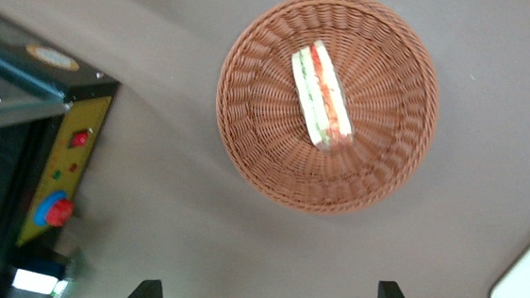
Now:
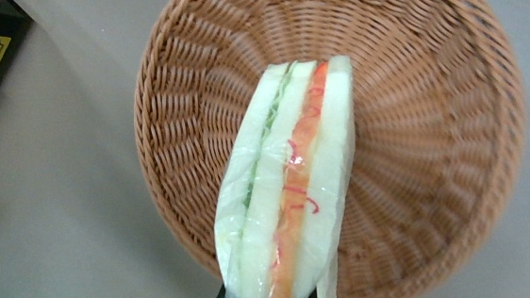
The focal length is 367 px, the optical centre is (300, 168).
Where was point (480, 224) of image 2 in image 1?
[427, 132]
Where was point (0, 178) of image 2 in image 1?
[109, 196]
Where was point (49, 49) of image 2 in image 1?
[134, 98]
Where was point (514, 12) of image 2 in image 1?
[416, 17]
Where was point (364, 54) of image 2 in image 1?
[343, 56]
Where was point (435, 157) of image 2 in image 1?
[395, 104]
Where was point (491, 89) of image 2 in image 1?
[415, 61]
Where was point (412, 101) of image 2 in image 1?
[375, 77]
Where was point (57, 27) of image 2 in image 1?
[138, 83]
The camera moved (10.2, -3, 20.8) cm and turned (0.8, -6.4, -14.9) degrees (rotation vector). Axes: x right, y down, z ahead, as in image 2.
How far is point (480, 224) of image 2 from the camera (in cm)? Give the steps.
Match in image 1: (427, 132)
Lens distortion: small
Without the rotation = (427, 132) rotated by (-0.8, 6.4, 14.9) degrees = (479, 176)
Shift in y = 176 - 224 = -48 px
Pixels from centre = 176 - 168 = 8 px
Depth = (focal length × move down - pixels from centre × move ahead) / shift = (367 × (-3) - 8 × 20.8) / (-48) = (-1101 - 166.4) / (-48) = -1267.4 / (-48) = 26.4 cm
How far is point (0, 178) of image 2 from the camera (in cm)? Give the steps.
Match in image 1: (109, 196)
Lens distortion: small
Without the rotation = (109, 196) rotated by (-0.8, 6.4, 14.9) degrees = (157, 157)
Shift in x = 157 - 0 = 157 px
Pixels from centre = 157 - 300 = -143 px
Depth = (focal length × move right - pixels from centre × move ahead) / shift = (367 × 10.2 - (-143) × 20.8) / 157 = (3743.4 - (-2974.4)) / 157 = 6717.8 / 157 = 42.8 cm
